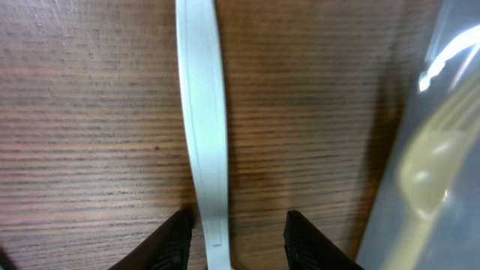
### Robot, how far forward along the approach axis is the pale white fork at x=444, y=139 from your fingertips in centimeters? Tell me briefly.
1.7 centimeters forward.

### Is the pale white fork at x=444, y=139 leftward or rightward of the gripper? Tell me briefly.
Right.

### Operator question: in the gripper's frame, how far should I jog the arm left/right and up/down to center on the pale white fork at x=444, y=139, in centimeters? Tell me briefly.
It's 8.4 centimeters right and 2.8 centimeters up.

